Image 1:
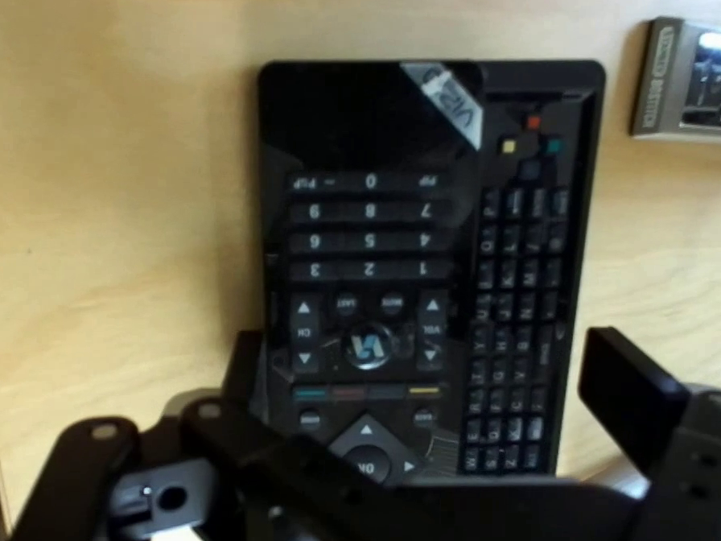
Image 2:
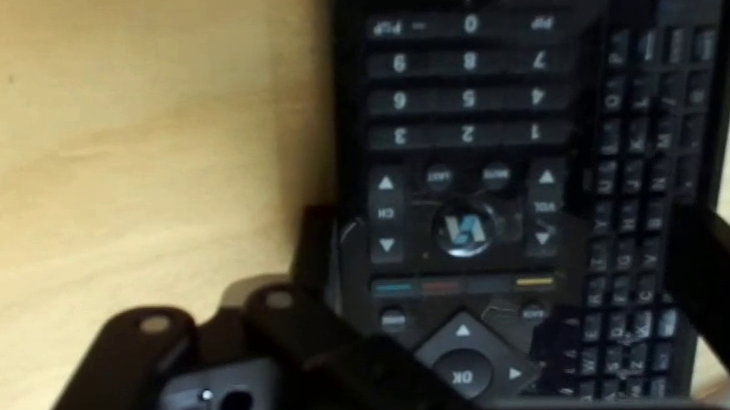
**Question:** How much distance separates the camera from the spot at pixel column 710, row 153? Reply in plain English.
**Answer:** The spot at pixel column 710, row 153 sits about 157 millimeters away.

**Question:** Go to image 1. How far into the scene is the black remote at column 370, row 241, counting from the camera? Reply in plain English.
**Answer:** I'd estimate 150 millimeters.

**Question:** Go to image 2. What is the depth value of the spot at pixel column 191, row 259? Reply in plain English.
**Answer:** It's about 156 millimeters away.

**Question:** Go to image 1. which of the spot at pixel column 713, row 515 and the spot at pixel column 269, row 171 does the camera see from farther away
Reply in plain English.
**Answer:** That's the spot at pixel column 269, row 171.

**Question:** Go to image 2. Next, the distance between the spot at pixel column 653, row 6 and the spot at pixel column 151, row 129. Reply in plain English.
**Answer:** Looks like 101 millimeters.

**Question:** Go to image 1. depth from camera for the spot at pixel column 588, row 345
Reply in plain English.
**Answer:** Estimated at 161 millimeters.

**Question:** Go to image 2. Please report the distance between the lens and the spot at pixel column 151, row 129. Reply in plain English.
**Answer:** I'd say 143 millimeters.

